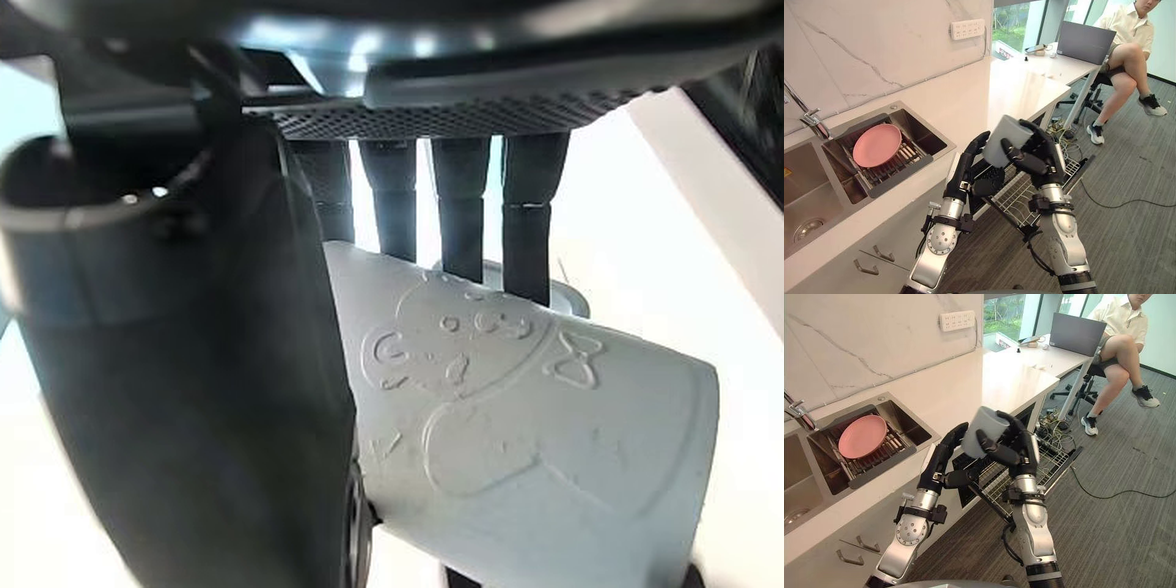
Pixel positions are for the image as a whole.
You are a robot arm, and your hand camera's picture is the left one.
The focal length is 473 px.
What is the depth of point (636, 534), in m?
0.08
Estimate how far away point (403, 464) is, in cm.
8.9
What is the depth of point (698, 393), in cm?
8.5
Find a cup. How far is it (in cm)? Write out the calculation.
Pixel: (543, 452)
Edges: (452, 567), (541, 306)
Size in the image = √((541 − 452)² + (567 − 306)²) = 276 px
Real size ≈ 5.2 cm
Depth = focal length × real size / size in the image = 473 × 5.2 / 276 = 8.9 cm
